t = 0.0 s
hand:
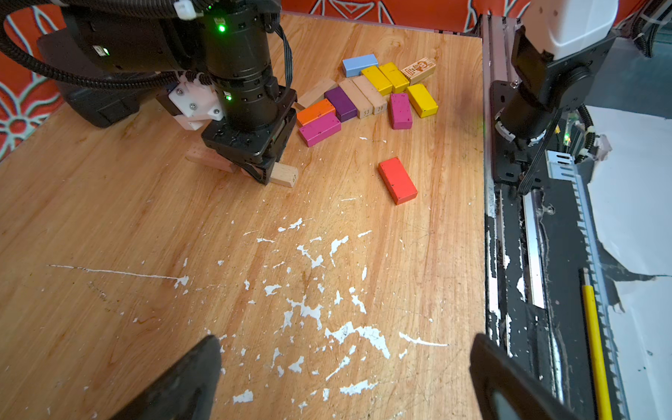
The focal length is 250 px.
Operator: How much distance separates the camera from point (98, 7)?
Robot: It's roughly 17.1 centimetres from the lens.
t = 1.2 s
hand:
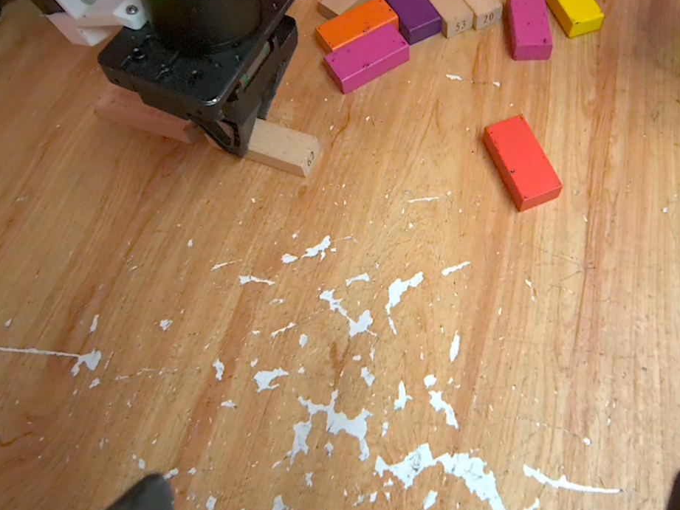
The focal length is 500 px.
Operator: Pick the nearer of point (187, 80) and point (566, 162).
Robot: Point (187, 80) is closer to the camera.
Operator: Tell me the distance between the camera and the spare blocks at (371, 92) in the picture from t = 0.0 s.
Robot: 41.5 centimetres or so.
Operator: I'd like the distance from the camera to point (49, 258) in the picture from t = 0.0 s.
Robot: The camera is 32.9 centimetres from point (49, 258) in the picture from t = 0.0 s.
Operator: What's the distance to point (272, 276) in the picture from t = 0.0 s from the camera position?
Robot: It's roughly 30.4 centimetres from the lens.
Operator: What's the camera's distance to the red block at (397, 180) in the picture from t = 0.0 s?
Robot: The red block at (397, 180) in the picture from t = 0.0 s sits about 33.9 centimetres away.
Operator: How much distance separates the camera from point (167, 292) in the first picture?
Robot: 30.3 centimetres.
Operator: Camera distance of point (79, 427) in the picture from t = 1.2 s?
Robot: Approximately 31.1 centimetres.
